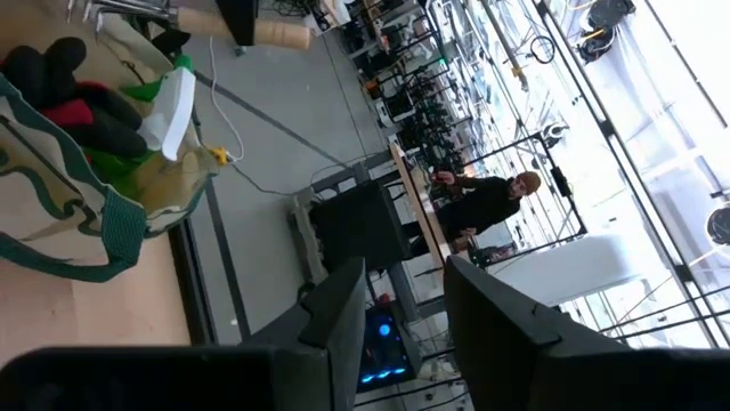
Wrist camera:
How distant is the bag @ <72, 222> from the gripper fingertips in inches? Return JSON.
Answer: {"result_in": 9.6}
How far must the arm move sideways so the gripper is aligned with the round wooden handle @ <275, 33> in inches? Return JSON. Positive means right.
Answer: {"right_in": -3.1}
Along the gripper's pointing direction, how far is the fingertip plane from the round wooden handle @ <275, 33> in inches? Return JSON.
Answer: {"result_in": 8.0}
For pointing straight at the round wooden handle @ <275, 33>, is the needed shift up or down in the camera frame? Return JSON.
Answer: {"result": "up"}
